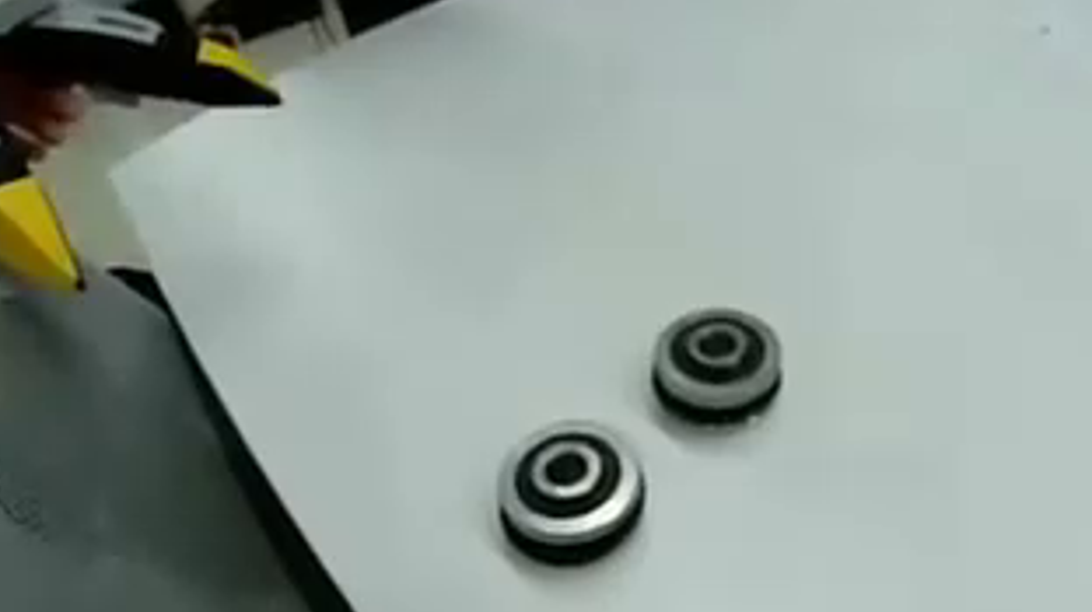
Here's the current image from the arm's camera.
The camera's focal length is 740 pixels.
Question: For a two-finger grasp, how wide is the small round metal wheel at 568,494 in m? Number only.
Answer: 0.041

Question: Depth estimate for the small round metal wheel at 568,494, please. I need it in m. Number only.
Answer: 0.202

